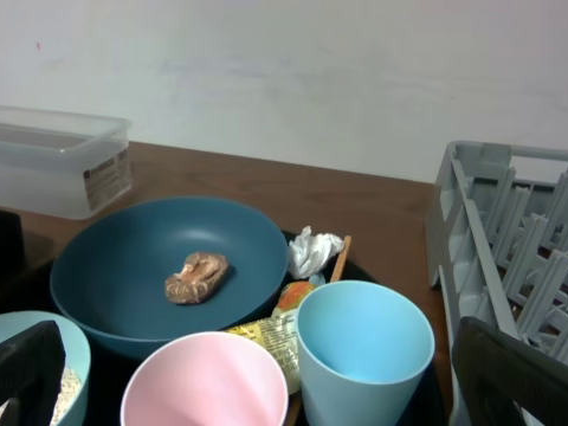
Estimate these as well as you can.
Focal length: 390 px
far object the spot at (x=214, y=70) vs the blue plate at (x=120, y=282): the spot at (x=214, y=70)
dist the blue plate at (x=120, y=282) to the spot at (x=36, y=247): 13.8 cm
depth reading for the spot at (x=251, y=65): 59.2 cm
